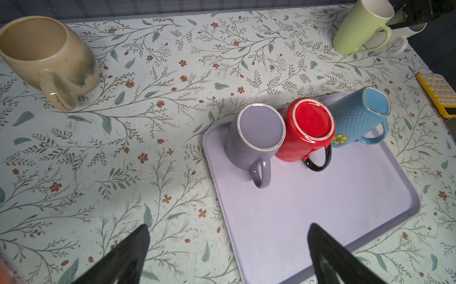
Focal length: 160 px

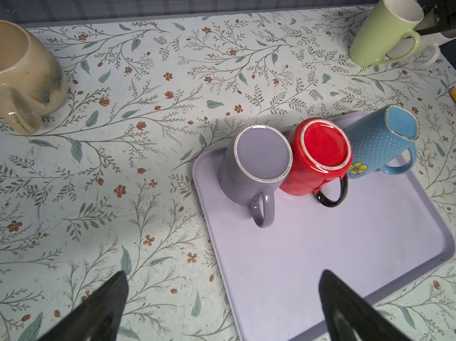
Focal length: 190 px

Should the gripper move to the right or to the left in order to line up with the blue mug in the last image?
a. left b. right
b
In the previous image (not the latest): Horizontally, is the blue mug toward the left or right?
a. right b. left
a
